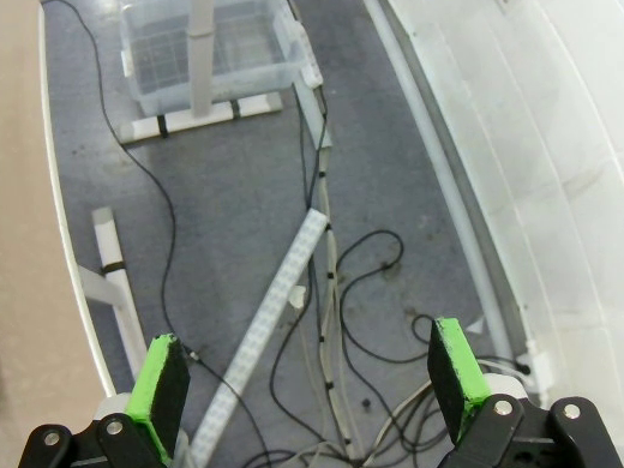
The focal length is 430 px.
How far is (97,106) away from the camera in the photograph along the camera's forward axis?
1219mm

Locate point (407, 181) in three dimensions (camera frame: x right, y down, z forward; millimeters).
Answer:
(302, -166, 1361)

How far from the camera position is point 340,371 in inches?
46.87

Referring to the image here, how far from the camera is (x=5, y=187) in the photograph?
0.30 m

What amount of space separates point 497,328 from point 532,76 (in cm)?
78.2

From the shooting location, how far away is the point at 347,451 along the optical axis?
3.729 ft

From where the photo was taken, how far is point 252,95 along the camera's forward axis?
1.31 meters

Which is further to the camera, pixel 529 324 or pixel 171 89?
pixel 529 324

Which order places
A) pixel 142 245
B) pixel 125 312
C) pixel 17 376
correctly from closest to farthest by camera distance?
1. pixel 17 376
2. pixel 125 312
3. pixel 142 245

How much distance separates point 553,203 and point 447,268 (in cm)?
41.3

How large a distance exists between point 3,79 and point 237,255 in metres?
0.92

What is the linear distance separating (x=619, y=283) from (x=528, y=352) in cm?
42.3

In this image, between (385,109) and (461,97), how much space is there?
10.31 inches

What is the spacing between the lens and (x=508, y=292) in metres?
1.27

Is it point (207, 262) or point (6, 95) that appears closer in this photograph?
point (6, 95)

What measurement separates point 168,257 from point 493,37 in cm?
108.7

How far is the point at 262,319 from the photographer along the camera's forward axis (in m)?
1.17

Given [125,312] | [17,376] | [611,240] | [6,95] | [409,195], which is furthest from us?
[409,195]

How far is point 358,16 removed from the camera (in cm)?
148.0

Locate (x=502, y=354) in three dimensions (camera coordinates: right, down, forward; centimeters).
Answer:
(60.9, 39.1, 128.2)

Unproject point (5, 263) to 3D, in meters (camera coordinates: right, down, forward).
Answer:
(-0.247, 0.024, 0.291)

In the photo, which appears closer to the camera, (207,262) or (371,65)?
(207,262)

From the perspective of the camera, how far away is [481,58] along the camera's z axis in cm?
111.7
